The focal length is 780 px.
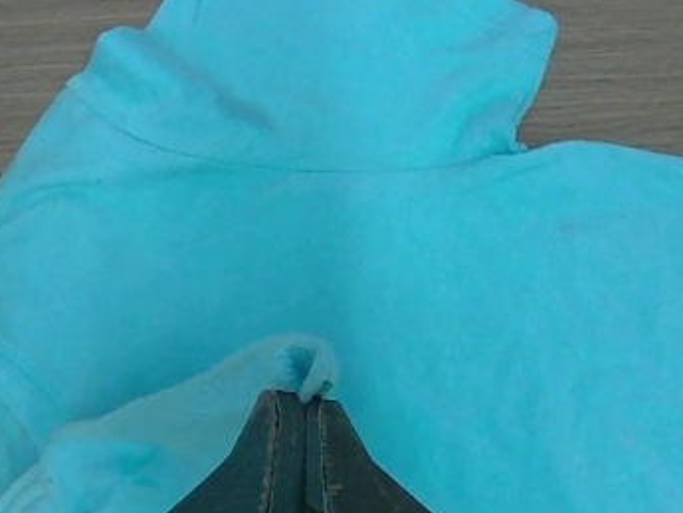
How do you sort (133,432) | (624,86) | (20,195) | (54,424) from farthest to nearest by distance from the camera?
(624,86) > (20,195) > (54,424) > (133,432)

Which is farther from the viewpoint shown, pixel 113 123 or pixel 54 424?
pixel 113 123

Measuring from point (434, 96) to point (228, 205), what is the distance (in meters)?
0.10

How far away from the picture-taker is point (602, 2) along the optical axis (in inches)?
14.41

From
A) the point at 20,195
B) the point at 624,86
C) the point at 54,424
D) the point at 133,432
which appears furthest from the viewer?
the point at 624,86

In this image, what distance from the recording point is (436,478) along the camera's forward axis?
12.29 inches

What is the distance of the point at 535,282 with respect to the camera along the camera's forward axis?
334mm

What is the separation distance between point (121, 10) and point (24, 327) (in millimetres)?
151

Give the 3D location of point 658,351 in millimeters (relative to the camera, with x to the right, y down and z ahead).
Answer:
(133, 40, 328)

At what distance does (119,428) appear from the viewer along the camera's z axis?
0.27 m

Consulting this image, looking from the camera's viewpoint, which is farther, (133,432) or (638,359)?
(638,359)

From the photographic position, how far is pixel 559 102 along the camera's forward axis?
13.97 inches

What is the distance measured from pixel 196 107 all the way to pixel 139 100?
0.02 meters

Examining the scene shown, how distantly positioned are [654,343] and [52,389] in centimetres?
25.3

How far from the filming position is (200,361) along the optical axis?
0.32 meters

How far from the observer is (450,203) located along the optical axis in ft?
1.12

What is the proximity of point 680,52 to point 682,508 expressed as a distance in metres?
0.20

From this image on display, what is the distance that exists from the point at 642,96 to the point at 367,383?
0.18 m

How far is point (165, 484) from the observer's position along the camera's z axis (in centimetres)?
27.9

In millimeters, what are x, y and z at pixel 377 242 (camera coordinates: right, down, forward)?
(15, -5, 336)

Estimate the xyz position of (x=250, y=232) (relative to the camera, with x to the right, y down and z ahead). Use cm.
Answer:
(-3.9, -1.0, 33.5)

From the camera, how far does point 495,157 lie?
0.34 metres

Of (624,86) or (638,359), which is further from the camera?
(624,86)
